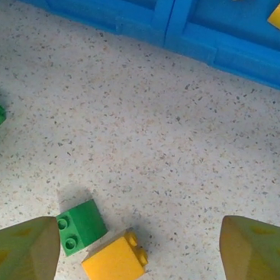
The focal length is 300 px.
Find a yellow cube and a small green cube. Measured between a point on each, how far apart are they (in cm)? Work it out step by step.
Yellow cube: pixel (114, 264), depth ≈ 22.3 cm
Small green cube: pixel (80, 226), depth ≈ 23.2 cm
Difference in the image plane ≈ 3.7 cm
Depth difference = 23.2 - 22.3 = 0.9 cm
Distance = sqrt(difference in the image plane^2 + depth difference^2) = sqrt(3.7^2 + 0.9^2) = 3.8 cm
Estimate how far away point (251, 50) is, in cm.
22.6
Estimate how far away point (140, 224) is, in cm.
25.7
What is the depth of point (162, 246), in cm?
25.3
